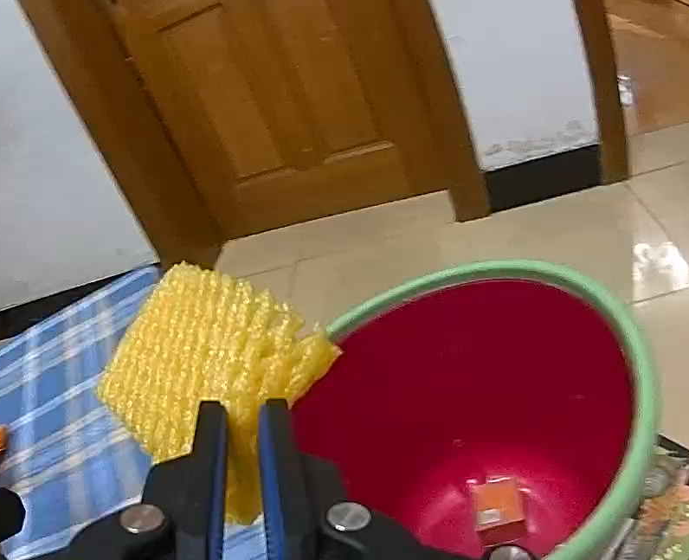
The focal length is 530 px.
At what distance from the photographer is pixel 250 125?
1.561m

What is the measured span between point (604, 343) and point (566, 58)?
1.130 metres

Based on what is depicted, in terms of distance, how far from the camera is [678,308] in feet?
3.072

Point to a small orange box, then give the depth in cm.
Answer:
[497,512], 41.8 cm

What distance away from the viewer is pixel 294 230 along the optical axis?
5.558ft

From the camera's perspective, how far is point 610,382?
0.306 meters

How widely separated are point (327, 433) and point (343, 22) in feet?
4.176

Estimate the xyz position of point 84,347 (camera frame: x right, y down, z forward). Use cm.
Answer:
(-23.0, 6.1, 43.1)

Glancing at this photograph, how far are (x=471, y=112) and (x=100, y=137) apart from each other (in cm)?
99.8

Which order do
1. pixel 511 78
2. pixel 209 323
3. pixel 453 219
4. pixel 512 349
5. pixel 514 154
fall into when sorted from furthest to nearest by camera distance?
pixel 453 219 → pixel 514 154 → pixel 511 78 → pixel 512 349 → pixel 209 323

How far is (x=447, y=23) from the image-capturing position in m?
1.148

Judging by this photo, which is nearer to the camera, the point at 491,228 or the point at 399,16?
the point at 399,16

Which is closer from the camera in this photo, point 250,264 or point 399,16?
point 399,16

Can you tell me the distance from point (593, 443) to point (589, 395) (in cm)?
5.3

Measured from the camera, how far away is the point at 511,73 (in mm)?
1212

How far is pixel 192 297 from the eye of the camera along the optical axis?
148 mm

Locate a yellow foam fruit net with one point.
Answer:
(207, 361)

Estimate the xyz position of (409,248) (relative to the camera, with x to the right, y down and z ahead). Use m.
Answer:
(0.177, -0.083, 1.423)

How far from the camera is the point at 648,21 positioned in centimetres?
255.3
